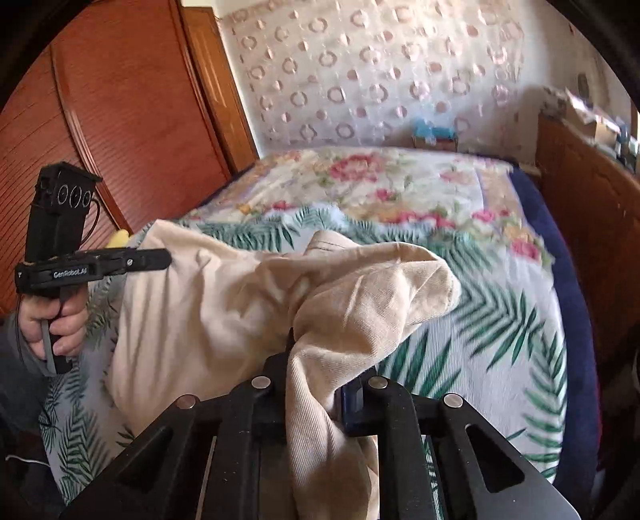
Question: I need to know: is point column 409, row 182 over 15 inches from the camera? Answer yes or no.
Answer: yes

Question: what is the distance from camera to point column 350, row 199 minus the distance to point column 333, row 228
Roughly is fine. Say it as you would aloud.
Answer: seven inches

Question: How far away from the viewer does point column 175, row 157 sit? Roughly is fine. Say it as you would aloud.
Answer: thirty-six inches

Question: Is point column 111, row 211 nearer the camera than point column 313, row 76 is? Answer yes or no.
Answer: yes

